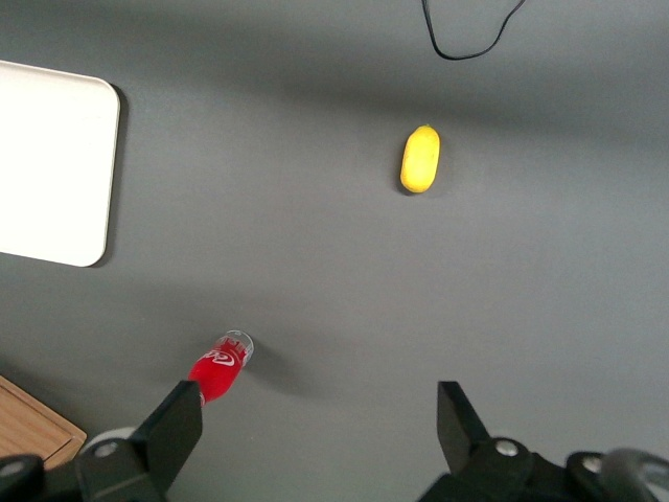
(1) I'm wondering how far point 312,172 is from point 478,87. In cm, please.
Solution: Roughly 24.3 centimetres.
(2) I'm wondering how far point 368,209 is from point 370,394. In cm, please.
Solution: Roughly 27.2 centimetres.
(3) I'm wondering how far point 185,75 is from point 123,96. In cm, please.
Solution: Roughly 8.8 centimetres.
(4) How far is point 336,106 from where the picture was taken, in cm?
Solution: Around 55.0 centimetres.
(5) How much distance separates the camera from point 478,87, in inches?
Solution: Around 21.4 inches.
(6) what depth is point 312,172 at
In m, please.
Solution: It's 0.563 metres away.
